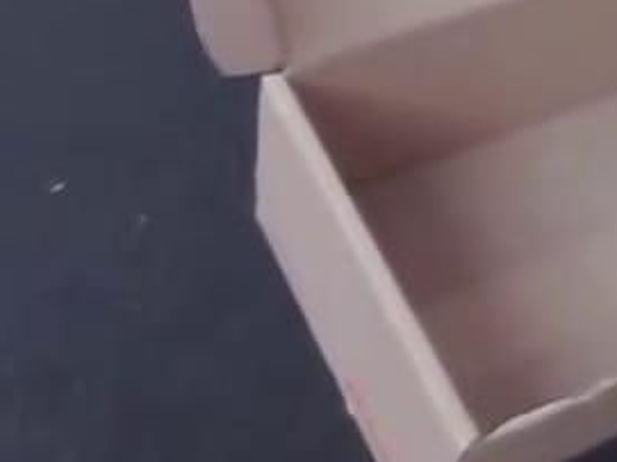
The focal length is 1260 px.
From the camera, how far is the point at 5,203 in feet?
1.448

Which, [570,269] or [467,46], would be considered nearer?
[467,46]

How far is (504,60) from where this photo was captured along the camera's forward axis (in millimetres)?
415

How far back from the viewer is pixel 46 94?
46.5 cm

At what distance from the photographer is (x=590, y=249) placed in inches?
17.58

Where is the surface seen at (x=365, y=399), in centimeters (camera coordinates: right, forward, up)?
(1.8, 39.1, -5.3)

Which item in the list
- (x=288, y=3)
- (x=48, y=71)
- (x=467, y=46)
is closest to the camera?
(x=288, y=3)

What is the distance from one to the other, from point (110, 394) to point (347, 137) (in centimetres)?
11.5

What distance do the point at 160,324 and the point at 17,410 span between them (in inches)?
2.26

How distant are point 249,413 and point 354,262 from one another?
0.279 feet

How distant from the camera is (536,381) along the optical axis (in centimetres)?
42.0

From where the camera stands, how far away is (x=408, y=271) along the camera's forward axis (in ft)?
1.433

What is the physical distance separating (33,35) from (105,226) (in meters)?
0.091

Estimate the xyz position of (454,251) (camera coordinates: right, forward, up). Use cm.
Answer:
(5.1, 44.2, -0.7)

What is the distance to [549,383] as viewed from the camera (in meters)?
0.420

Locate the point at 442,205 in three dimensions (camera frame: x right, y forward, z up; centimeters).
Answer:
(4.8, 45.0, 0.9)

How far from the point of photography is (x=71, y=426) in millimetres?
403

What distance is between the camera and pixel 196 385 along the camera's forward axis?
41.4 cm

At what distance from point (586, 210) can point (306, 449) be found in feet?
0.453

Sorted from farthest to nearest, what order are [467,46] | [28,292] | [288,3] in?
[28,292], [467,46], [288,3]

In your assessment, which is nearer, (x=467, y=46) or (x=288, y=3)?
(x=288, y=3)

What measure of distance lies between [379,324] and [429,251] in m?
0.098
